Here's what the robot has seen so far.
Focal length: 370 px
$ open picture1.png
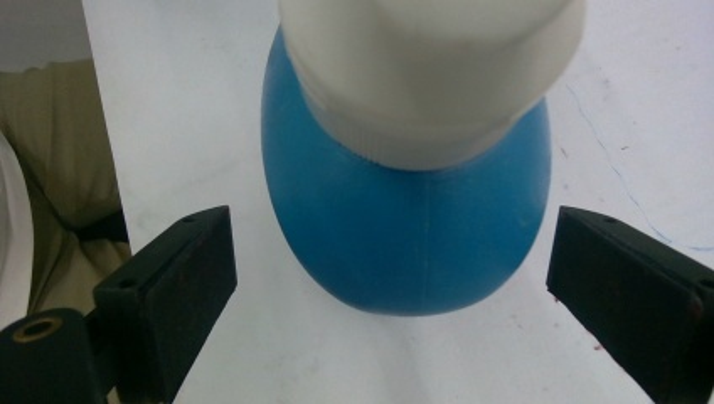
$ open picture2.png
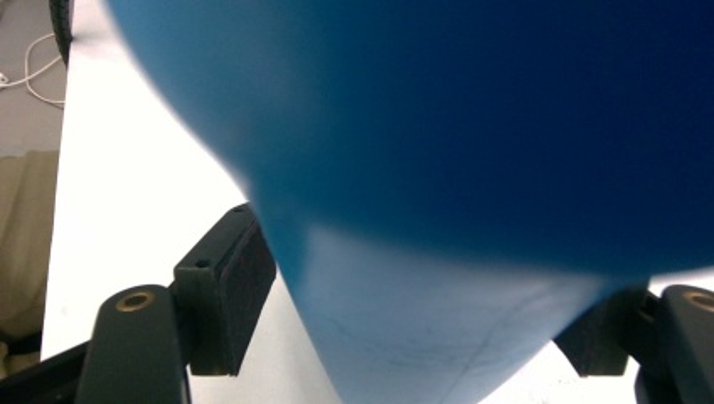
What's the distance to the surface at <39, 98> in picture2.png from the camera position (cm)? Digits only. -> 123.8
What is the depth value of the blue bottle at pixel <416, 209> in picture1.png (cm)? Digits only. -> 5.2
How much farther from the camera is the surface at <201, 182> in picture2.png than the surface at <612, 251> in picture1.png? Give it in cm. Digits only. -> 13.1
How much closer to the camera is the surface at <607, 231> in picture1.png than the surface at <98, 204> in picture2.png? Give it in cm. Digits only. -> 12.2
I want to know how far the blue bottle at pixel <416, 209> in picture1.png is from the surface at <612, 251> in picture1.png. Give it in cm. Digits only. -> 5.1
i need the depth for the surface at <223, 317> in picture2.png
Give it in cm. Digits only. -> 6.8
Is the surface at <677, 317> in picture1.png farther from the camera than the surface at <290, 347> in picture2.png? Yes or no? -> no
